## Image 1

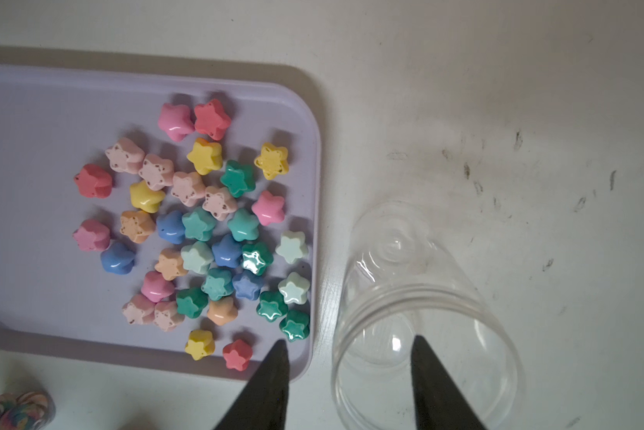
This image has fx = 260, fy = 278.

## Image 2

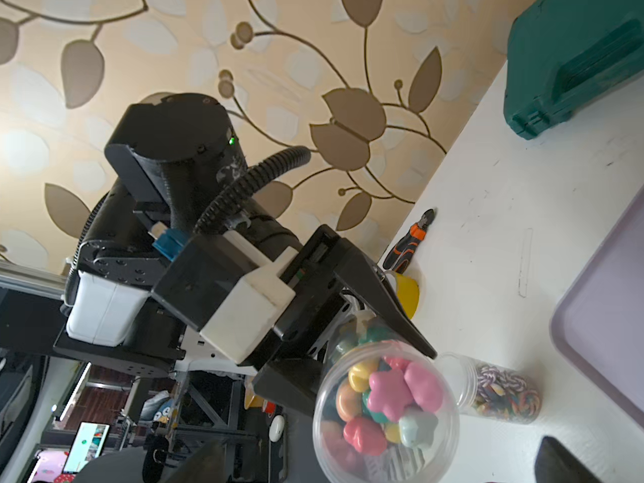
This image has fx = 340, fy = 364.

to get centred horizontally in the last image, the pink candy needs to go left.
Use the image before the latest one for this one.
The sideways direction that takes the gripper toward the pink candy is left.
